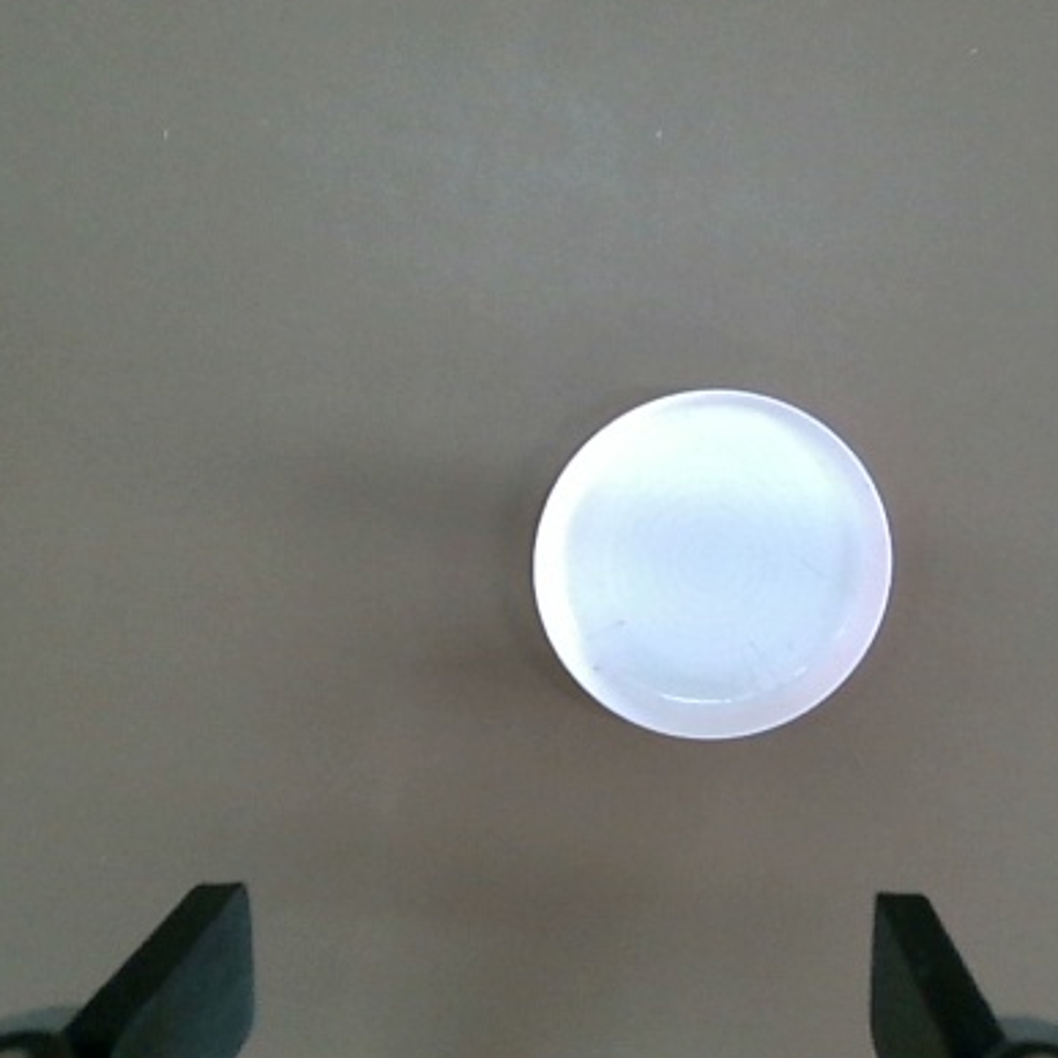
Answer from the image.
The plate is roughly 19 cm across.
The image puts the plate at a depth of 56 cm.
